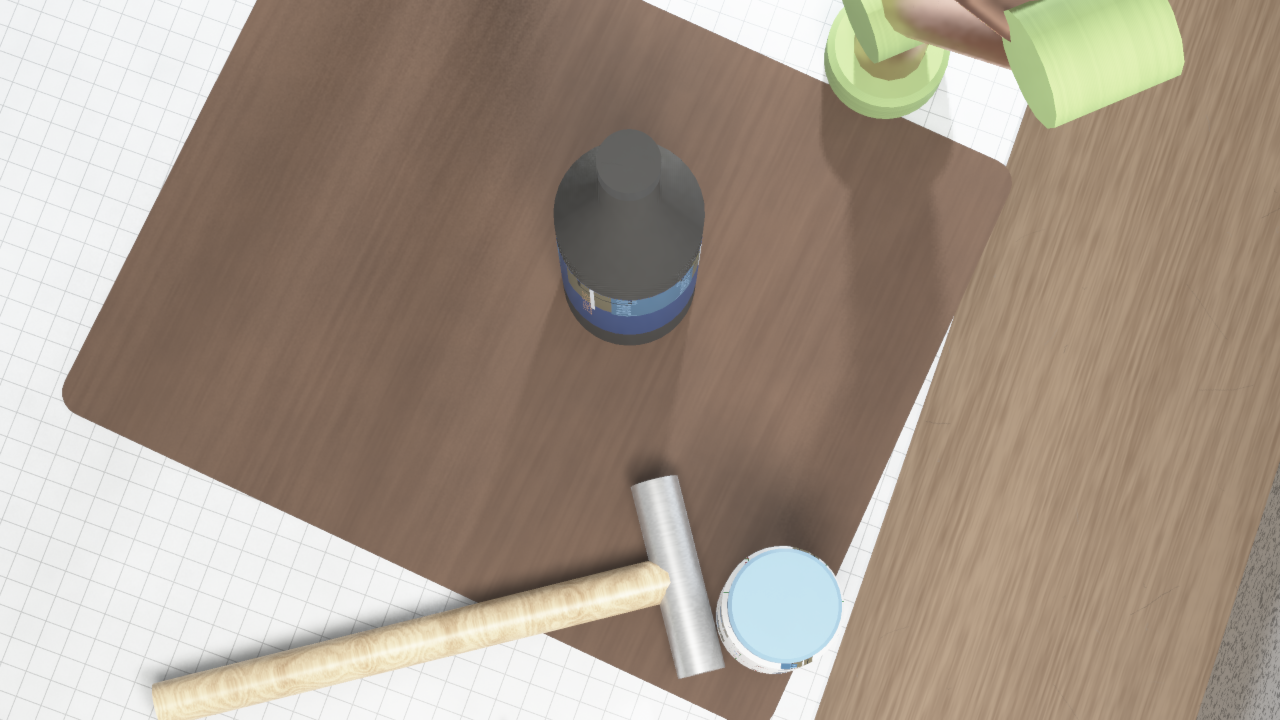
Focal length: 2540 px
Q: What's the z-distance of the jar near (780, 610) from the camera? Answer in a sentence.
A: From the lens, the jar near (780, 610) is about 1.31 meters away.
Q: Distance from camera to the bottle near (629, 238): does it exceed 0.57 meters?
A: Yes.
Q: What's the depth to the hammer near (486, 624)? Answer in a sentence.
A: The scene depth at the hammer near (486, 624) is 1.40 meters.
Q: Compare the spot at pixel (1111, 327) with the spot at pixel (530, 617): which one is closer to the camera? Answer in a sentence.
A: In the comparison between the spot at pixel (1111, 327) and the spot at pixel (530, 617), the closer to the camera is the spot at pixel (530, 617).
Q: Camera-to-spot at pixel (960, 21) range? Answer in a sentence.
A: The estimated depth of the spot at pixel (960, 21) from the camera is 1.17 meters.
